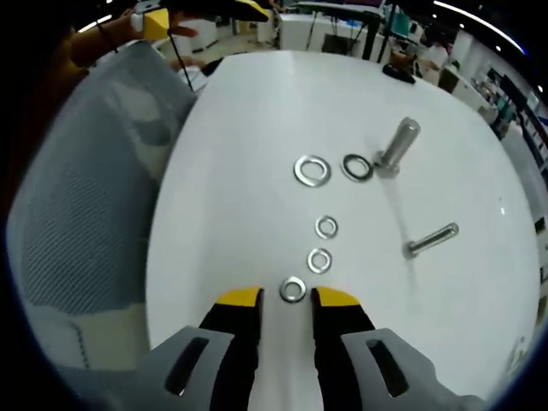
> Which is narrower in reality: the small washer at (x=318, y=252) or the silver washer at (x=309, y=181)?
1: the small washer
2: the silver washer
1
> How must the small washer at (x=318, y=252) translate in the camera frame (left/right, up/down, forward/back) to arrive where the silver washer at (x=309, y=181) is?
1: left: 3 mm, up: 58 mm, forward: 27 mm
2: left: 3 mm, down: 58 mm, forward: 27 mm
1
